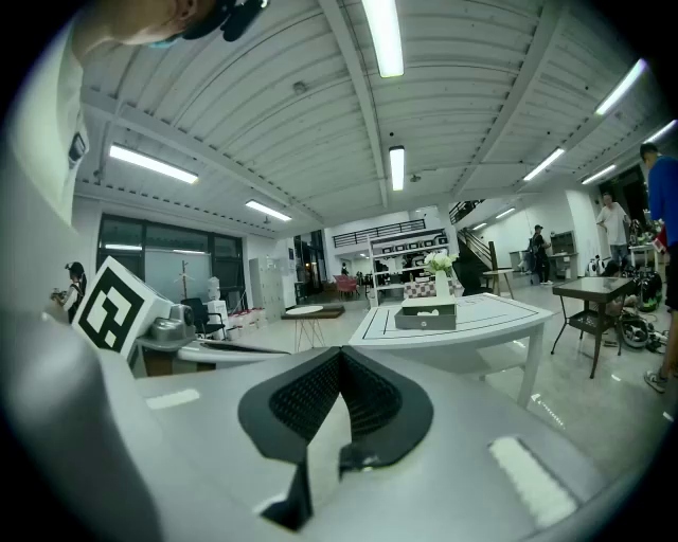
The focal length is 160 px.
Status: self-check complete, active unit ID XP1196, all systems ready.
- How far does the camera sit from point x=301, y=220 (cm)? Answer in JSON.
- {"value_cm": 433}
- Check whether the distance from the camera to the box near x=427, y=317 exceeds 100 cm. Answer in JSON.
- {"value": false}
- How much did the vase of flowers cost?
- The photo can't show what the vase of flowers cost.
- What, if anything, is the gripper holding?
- Nothing that can be seen
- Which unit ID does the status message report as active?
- The active unit ID is XP1196.
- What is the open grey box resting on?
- The open grey box is on the white table.
- Using depth, how far is point x=332, y=127 from point x=203, y=232 (cm)? Answer in JSON.
- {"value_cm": 374}
- Which one is more distant from the lens: point x=237, y=181 or point x=203, y=232? Answer in JSON.
- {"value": "point x=203, y=232"}
